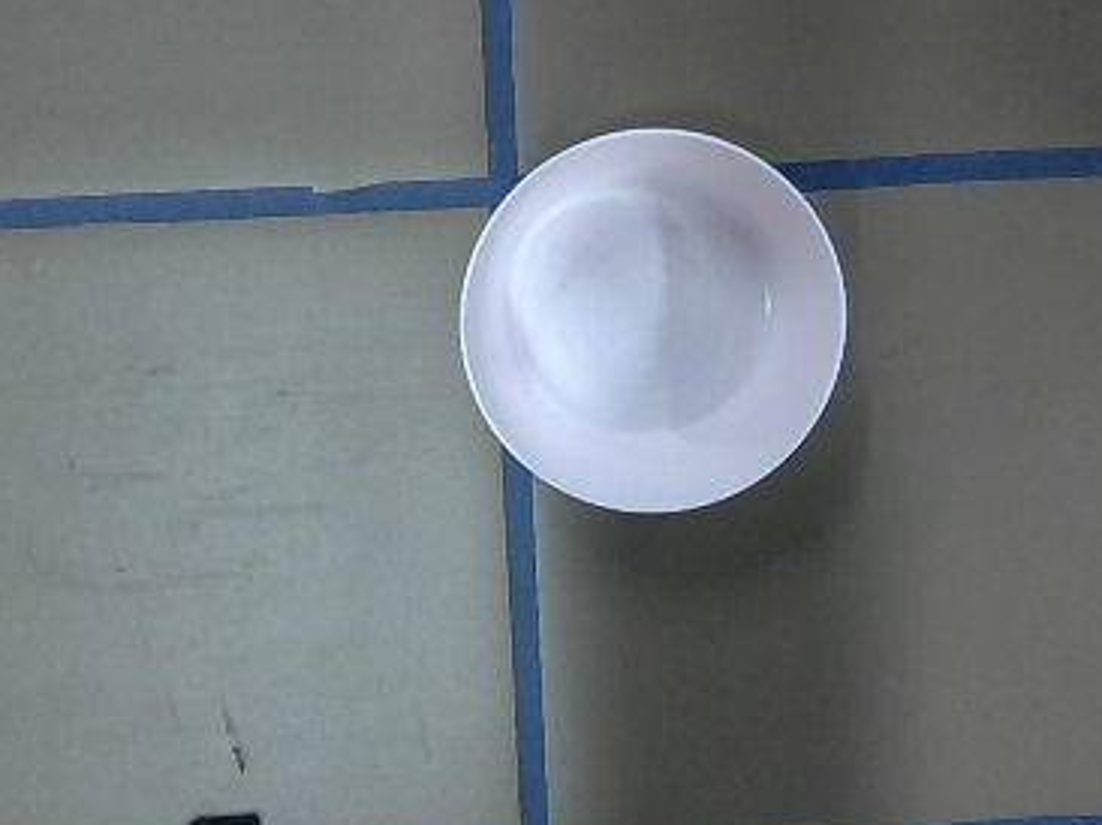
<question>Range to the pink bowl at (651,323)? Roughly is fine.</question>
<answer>48cm</answer>
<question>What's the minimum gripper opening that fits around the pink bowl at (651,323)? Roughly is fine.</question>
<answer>12cm</answer>
